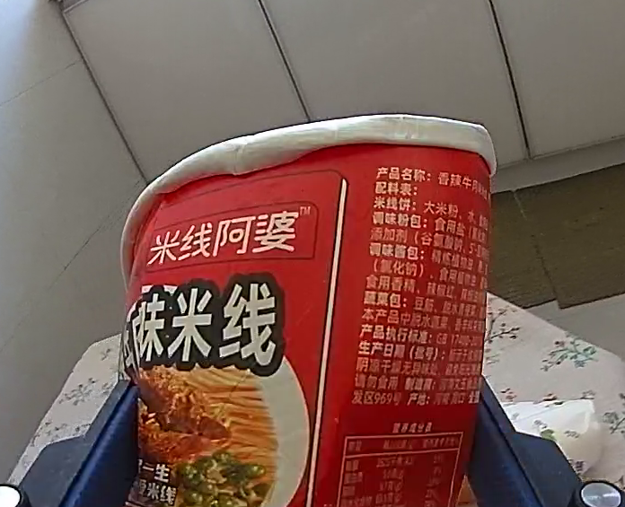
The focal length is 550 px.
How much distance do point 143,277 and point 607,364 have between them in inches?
15.75

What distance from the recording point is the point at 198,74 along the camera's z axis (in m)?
1.038

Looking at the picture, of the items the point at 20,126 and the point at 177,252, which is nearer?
the point at 177,252

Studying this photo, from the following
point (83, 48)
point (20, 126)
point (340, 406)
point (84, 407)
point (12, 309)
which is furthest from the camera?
point (83, 48)

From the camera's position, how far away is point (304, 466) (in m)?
0.083

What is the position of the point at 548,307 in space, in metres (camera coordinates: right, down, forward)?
(0.375, 0.086, 0.825)

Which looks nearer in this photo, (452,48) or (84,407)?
(84,407)

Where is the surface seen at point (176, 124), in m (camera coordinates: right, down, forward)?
(-0.281, -0.268, 1.105)

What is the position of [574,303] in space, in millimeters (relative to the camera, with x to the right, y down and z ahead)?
(414, 79, 805)

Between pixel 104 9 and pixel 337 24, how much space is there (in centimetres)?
46.7

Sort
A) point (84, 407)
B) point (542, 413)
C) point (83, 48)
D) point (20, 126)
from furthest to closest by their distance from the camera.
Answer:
point (83, 48)
point (20, 126)
point (84, 407)
point (542, 413)

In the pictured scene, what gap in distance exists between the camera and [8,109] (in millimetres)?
824

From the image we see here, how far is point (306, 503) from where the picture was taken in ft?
0.268

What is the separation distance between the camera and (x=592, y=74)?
930 millimetres

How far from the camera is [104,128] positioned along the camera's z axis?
3.552 ft

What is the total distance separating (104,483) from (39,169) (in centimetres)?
92.9

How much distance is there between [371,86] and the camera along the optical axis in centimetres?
101.1

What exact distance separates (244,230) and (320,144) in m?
0.020

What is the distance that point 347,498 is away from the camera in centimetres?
8.3

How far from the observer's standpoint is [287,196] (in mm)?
95

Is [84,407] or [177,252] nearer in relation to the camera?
[177,252]

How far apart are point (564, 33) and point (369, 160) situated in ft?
3.299

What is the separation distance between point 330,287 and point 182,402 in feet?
0.107
